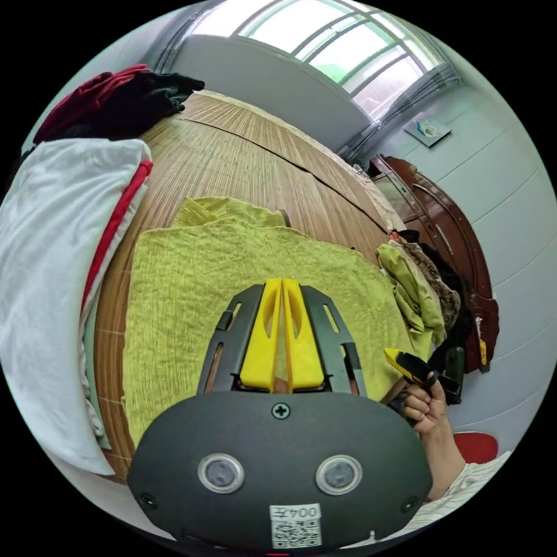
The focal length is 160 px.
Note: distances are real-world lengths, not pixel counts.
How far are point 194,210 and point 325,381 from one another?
0.852ft

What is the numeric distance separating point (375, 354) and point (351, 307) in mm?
137

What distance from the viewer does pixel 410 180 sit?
1307 mm

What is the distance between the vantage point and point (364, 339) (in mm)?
328

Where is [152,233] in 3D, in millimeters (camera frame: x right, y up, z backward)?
(-163, 64, -167)

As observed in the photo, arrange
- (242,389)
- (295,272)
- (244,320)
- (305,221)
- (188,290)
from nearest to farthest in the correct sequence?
(242,389)
(244,320)
(188,290)
(295,272)
(305,221)

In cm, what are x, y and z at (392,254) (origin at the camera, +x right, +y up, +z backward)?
(45.8, 11.8, -57.1)

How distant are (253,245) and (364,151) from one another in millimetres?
2807

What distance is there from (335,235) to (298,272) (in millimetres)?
255

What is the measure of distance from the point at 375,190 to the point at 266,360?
2001 mm

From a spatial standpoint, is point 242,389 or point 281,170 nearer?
point 242,389

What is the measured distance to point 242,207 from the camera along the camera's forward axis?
277mm

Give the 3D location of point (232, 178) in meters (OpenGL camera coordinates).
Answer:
(-0.109, 0.238, -0.318)

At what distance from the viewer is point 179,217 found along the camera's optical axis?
0.657ft

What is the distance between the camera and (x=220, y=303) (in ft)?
0.617

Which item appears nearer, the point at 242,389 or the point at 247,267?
the point at 242,389

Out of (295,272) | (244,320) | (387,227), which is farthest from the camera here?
(387,227)

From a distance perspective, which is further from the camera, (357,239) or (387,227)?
(387,227)

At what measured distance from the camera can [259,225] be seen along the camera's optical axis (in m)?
0.288

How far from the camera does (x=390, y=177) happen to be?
1433mm

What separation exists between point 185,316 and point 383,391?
45.9 cm

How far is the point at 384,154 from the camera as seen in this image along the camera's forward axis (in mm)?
1611

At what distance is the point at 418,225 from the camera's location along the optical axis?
3.958 ft
